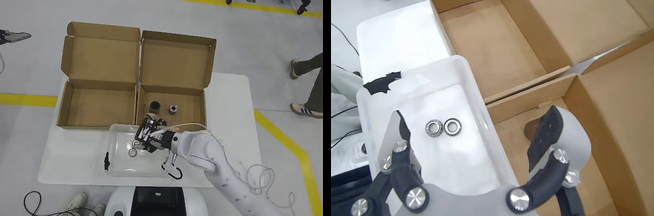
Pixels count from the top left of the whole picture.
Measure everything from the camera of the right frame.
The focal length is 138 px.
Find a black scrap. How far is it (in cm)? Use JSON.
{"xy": [381, 82], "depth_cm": 23.1}
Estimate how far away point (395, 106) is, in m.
0.316
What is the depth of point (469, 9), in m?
0.385
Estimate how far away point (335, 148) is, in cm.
50.3
